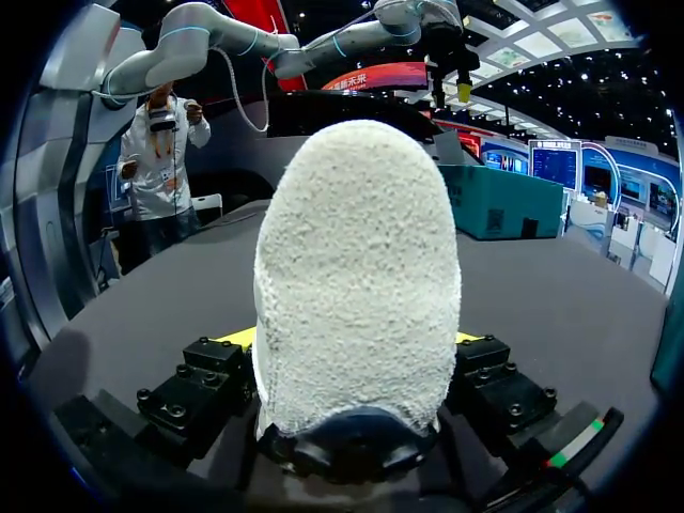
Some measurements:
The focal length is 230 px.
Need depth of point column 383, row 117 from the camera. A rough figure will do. 232 cm
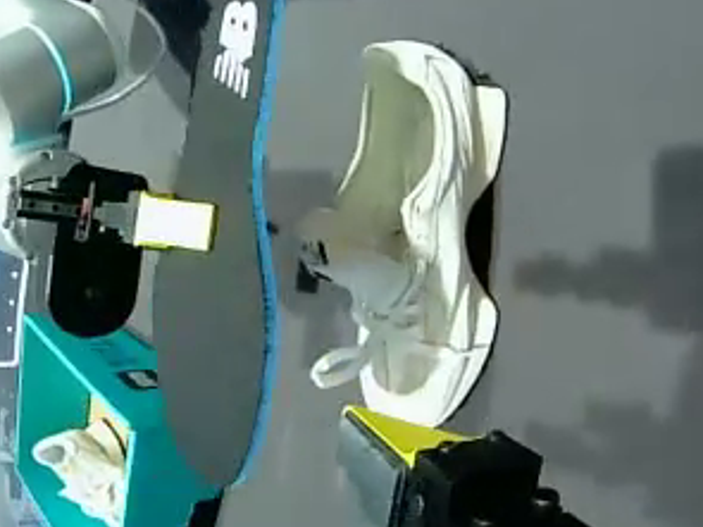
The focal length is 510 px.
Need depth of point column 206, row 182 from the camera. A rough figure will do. 23 cm
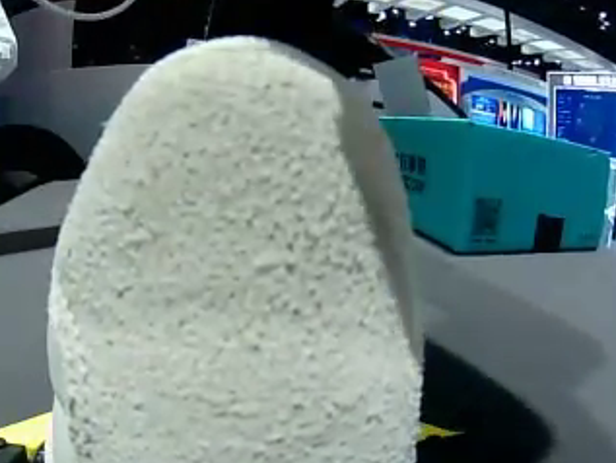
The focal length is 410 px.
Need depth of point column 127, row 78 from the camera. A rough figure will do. 226 cm
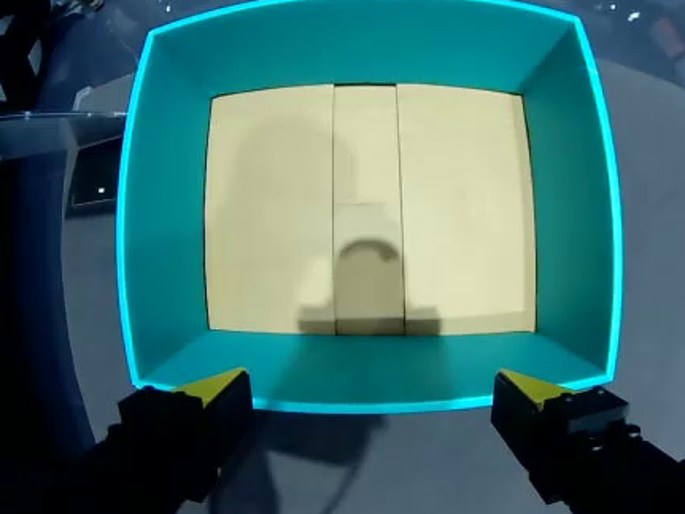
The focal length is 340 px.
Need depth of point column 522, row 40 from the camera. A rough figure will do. 22 cm
